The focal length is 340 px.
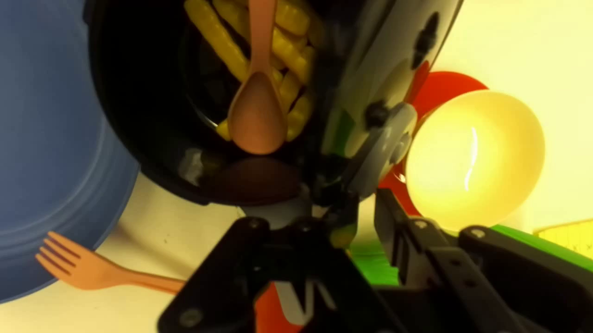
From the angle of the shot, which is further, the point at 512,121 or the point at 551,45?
the point at 551,45

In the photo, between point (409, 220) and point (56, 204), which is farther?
point (56, 204)

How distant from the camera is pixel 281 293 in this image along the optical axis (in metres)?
0.125

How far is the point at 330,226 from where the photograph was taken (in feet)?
0.402

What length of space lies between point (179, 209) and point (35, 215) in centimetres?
8.9

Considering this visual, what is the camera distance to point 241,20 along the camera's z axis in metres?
0.181

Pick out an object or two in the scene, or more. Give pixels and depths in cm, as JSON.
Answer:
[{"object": "salmon-pink fork", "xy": [88, 270], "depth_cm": 19.0}, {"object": "round pale-yellow bowl", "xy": [482, 162], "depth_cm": 20.5}, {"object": "broad blue plate", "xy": [42, 139], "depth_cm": 20.1}]

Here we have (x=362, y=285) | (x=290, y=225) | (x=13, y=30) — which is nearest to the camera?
(x=362, y=285)

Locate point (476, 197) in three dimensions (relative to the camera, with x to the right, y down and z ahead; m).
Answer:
(0.107, 0.018, 0.206)

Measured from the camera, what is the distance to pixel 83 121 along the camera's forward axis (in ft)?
0.654

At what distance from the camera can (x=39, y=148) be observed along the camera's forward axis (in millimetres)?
202

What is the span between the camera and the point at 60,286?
23.2 cm

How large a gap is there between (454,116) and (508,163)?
45 mm

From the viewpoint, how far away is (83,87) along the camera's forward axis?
0.635 ft

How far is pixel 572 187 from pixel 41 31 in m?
0.352

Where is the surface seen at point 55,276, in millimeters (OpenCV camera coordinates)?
(-139, 62, 193)

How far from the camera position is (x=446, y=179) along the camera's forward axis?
20.6 centimetres
